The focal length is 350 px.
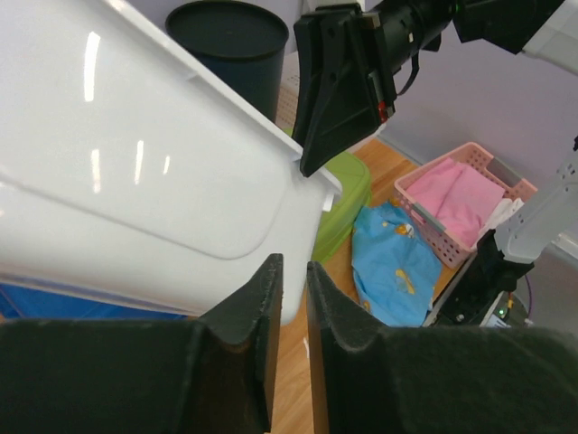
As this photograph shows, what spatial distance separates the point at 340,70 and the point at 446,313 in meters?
0.541

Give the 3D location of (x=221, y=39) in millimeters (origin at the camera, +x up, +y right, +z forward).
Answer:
(343, -138, 664)

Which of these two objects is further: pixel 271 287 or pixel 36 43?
pixel 36 43

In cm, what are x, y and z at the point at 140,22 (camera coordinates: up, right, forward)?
(10.8, -8.4, 19.0)

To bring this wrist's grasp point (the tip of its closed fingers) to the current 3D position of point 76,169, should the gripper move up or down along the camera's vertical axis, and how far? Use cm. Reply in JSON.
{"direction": "up", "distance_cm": 4.5}

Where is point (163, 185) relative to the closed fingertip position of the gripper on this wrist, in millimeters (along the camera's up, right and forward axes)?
(40, -82, 71)

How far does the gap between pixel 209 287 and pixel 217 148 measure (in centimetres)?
9.8

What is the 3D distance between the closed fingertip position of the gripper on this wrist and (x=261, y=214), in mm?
138

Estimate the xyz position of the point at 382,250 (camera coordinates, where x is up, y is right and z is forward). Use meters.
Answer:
(-0.058, 0.167, 0.670)

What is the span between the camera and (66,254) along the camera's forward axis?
0.181 m

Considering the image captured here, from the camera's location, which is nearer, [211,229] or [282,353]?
[211,229]

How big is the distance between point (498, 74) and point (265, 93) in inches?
19.85

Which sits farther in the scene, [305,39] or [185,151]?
[305,39]

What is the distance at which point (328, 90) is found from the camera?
286 mm

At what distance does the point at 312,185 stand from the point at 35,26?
0.225 metres

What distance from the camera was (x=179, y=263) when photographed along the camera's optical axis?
0.232m

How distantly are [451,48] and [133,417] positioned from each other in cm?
93.5

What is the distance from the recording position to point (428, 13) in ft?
1.005

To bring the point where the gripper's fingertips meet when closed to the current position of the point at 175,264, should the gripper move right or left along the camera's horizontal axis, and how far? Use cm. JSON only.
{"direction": "left", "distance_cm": 7.7}

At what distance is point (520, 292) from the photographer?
71.2cm

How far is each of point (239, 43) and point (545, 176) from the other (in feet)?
2.382

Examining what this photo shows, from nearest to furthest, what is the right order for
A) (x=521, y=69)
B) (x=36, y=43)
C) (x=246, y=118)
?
(x=36, y=43) < (x=246, y=118) < (x=521, y=69)

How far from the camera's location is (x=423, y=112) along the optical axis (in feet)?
3.002

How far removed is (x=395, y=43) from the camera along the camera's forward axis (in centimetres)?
29.1

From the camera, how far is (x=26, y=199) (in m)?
0.168

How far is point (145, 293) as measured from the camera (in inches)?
8.60

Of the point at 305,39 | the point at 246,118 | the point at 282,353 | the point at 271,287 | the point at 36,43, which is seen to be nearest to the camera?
the point at 271,287
